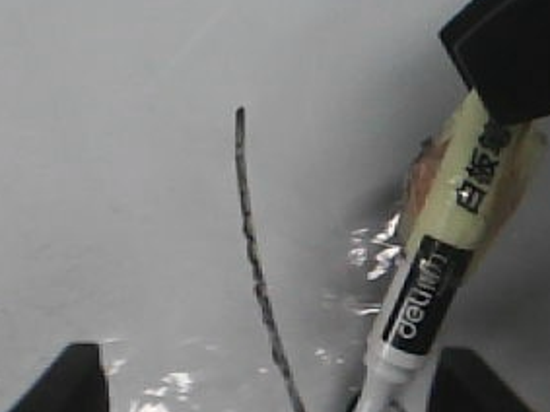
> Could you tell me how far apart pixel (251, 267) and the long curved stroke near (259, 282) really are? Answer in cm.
0.4cm.
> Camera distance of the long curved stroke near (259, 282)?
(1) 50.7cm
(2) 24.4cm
2
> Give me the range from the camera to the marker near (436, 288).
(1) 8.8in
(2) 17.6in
1
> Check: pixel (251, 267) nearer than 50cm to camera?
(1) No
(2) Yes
2
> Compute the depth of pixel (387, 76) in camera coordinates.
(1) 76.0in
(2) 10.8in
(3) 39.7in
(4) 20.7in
2
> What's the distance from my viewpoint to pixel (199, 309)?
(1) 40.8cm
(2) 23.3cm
2
